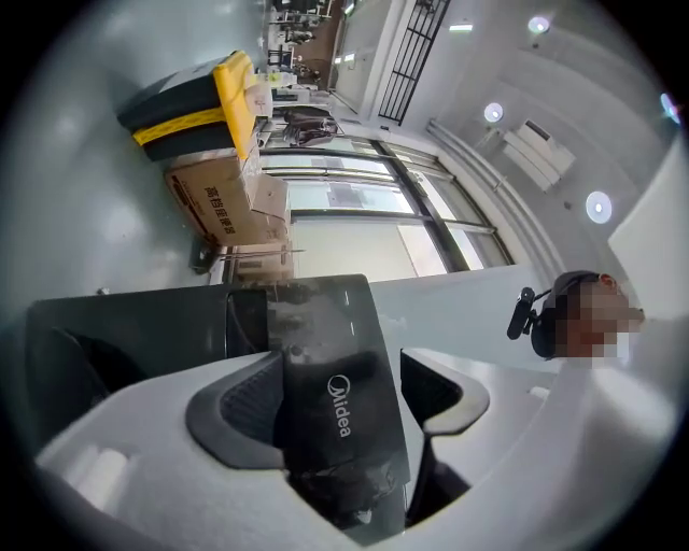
Between the surface at (310, 219) and the surface at (439, 189), the one more in the foreground is the surface at (310, 219).
The depth of the surface at (420, 140) minus the depth of the surface at (290, 130) comes out to 5 ft.
The surface at (228, 265) appears at a camera distance of 4 ft.
Along the camera's viewing axis, the surface at (369, 221) is 6 ft out.
Measured from the camera, the surface at (265, 145) is 7 ft away.
